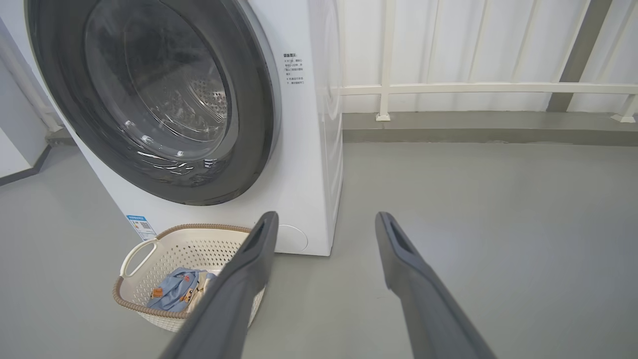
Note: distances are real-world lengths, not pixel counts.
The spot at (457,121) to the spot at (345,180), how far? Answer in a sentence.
A straight line from the spot at (457,121) to the spot at (345,180) would be 64.8 cm long.
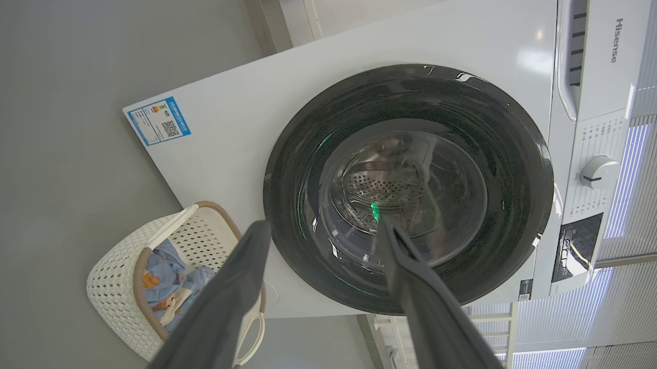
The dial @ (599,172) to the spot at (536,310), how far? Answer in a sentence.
A straight line from the dial @ (599,172) to the spot at (536,310) would be 192.6 cm long.
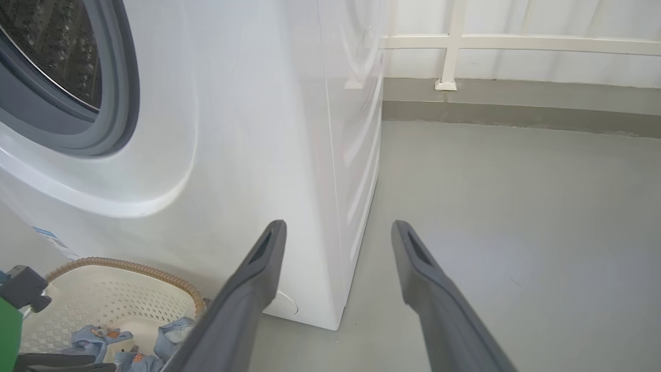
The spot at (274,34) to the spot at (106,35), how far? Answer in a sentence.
A straight line from the spot at (274,34) to the spot at (106,35) would be 14.0 cm long.
